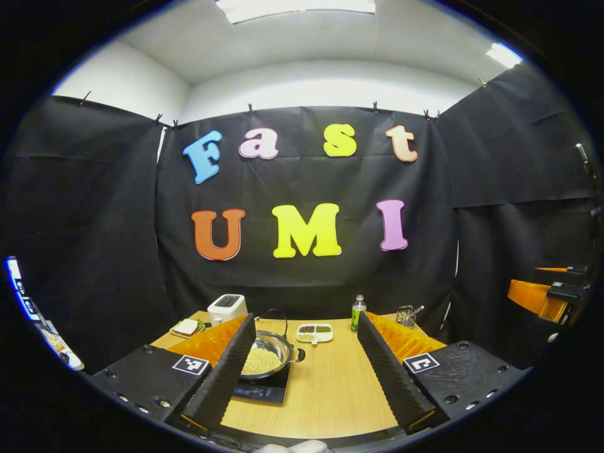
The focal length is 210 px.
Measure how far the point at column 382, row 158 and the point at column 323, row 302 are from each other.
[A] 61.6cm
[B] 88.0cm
[B] 88.0cm
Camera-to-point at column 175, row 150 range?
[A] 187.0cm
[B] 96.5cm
[B] 96.5cm
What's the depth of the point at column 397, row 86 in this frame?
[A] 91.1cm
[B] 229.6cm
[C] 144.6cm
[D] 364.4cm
[A] 91.1cm
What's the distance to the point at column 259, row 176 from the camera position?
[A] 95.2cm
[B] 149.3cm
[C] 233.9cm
[A] 95.2cm
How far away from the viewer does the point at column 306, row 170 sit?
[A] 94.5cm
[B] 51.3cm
[A] 94.5cm
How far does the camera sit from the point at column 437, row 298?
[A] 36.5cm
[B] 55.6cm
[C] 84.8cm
[C] 84.8cm
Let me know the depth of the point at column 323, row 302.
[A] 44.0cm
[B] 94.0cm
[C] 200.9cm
[B] 94.0cm
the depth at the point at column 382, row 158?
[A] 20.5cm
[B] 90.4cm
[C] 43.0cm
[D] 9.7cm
[B] 90.4cm
